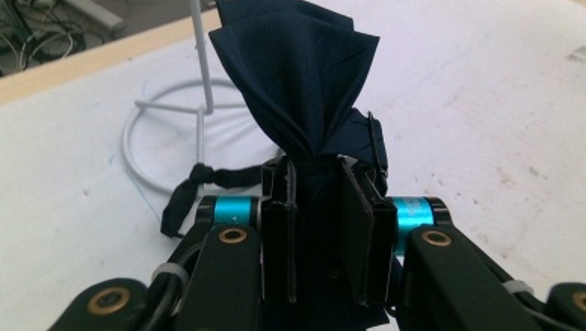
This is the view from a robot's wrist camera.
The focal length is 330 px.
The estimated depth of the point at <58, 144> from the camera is 10 inches.
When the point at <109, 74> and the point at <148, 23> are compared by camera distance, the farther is the point at <148, 23>.
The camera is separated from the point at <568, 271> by 10 inches.
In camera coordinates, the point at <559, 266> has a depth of 10 inches.
